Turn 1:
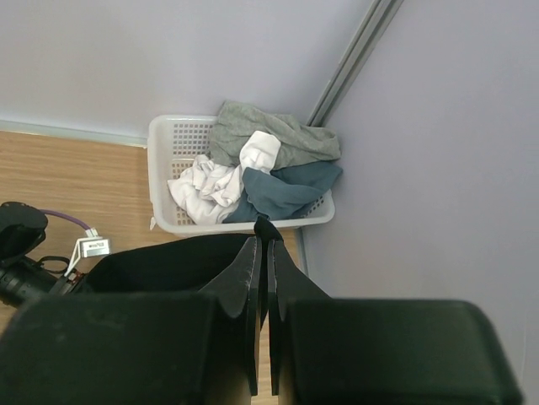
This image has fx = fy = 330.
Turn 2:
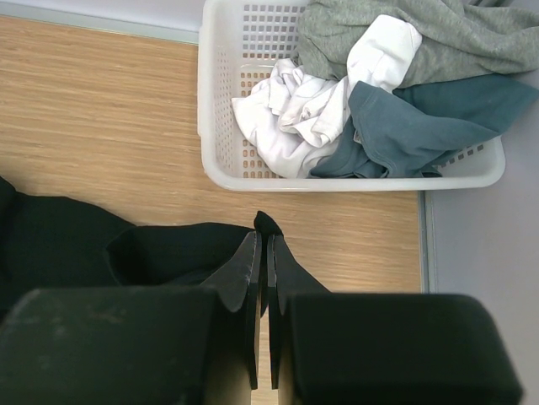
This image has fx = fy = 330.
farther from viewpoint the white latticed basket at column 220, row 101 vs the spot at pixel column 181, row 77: The spot at pixel column 181, row 77.
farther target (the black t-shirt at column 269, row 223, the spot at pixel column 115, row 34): The spot at pixel column 115, row 34.
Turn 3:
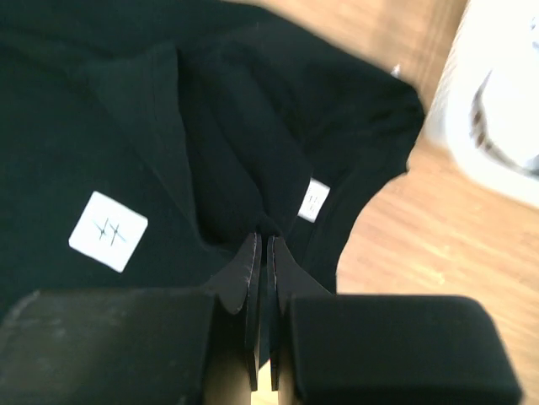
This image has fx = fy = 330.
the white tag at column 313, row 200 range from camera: 0.280 m.
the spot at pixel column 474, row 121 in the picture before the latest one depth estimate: 0.378 m.
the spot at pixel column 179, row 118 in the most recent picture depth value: 0.231 m.
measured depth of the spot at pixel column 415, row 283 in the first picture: 0.458 m.
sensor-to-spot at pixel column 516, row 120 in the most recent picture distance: 0.246 m.
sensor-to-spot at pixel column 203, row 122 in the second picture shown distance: 0.353 m.
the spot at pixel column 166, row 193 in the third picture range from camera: 0.272 m.
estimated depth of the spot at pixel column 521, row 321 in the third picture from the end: 0.325 m.
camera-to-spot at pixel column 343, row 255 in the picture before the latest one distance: 0.437 m.
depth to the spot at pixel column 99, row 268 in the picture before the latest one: 0.373 m.
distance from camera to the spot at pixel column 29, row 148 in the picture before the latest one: 0.428 m.
